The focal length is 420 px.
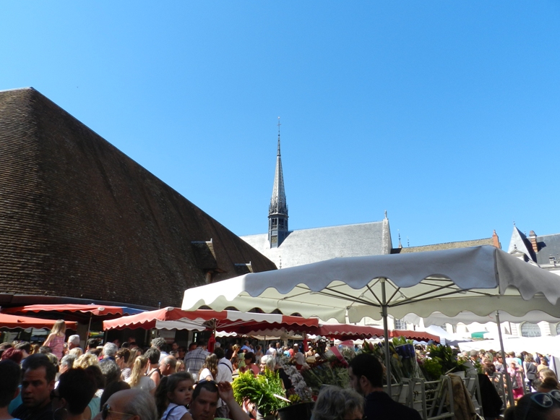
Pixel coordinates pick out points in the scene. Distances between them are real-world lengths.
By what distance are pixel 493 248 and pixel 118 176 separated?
19.5 m

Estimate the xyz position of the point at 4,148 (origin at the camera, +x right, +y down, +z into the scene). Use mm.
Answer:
(-9265, -2065, 14068)

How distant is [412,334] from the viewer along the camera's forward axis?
17.8 m

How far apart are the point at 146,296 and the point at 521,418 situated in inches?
606

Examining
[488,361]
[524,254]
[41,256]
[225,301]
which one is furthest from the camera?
[524,254]

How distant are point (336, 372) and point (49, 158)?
1433 cm

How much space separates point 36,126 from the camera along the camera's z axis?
1555 centimetres

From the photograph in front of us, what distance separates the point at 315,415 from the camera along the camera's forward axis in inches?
89.6

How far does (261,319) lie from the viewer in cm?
833

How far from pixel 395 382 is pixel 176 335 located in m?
15.8

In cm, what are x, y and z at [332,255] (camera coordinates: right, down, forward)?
(561, 491, 4490)

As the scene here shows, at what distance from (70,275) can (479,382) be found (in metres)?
11.7

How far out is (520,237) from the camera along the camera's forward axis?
46046 mm

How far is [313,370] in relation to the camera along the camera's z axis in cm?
453

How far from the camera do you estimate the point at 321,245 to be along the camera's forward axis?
153ft

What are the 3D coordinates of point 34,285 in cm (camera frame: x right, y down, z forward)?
(-690, 211, 1175)

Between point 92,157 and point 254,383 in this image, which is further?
point 92,157

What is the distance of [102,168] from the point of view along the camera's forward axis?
18991mm

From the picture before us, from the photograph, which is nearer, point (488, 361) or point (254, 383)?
point (254, 383)

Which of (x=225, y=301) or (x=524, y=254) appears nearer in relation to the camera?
(x=225, y=301)

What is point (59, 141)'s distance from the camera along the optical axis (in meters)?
16.6

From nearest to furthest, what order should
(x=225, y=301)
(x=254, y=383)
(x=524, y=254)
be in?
1. (x=254, y=383)
2. (x=225, y=301)
3. (x=524, y=254)

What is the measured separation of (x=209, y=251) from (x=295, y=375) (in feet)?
59.3
